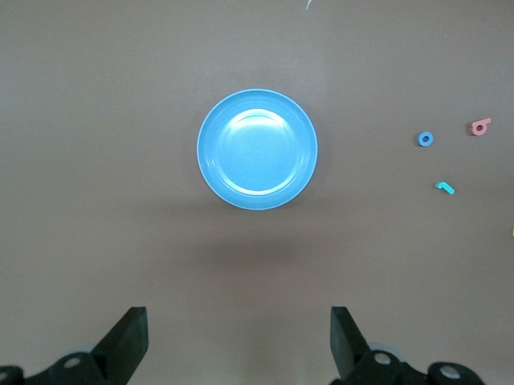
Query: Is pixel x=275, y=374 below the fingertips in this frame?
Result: yes
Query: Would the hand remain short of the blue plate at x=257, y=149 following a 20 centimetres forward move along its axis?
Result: yes
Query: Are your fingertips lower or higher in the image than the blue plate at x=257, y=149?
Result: lower
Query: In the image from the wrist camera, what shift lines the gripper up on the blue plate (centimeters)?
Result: 0.6 to the right, 10.8 up
